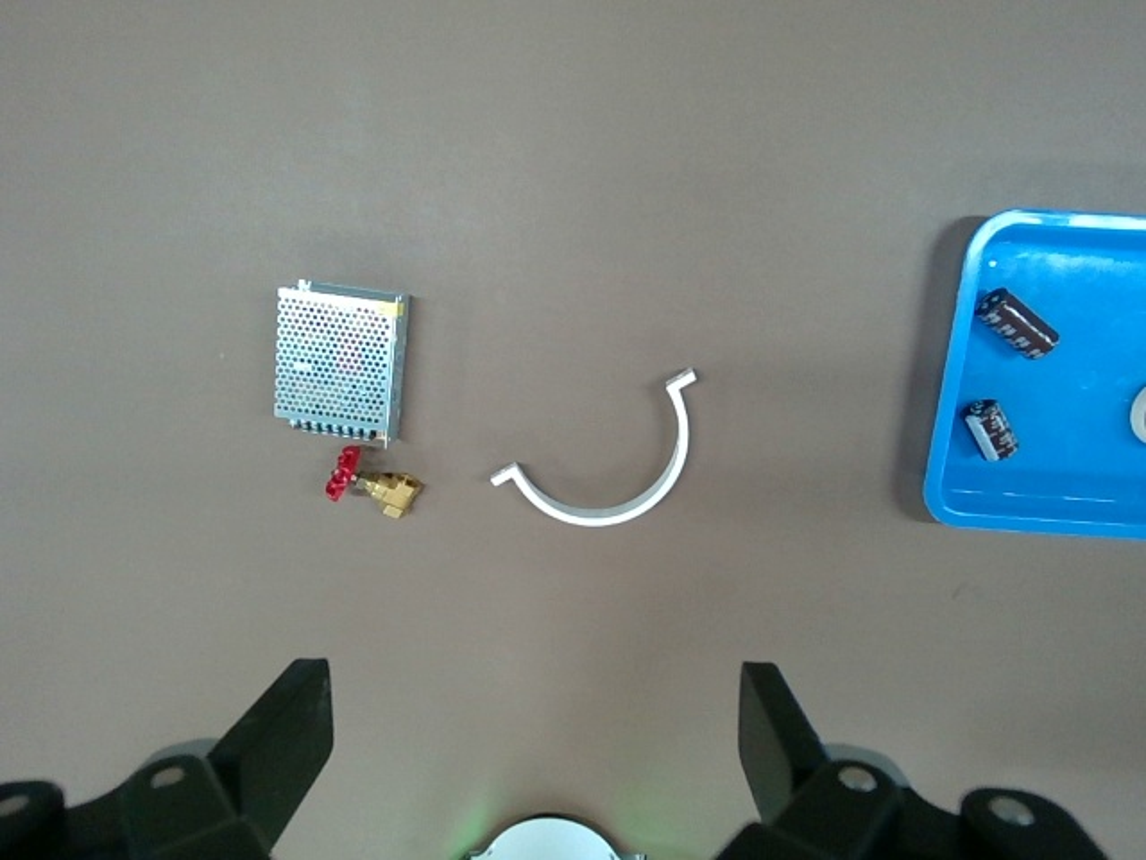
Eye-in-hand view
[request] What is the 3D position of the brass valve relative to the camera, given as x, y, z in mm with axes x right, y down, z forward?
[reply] (-176, 45, 614)
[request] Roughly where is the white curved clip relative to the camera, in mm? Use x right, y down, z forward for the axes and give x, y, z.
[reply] (58, 58, 607)
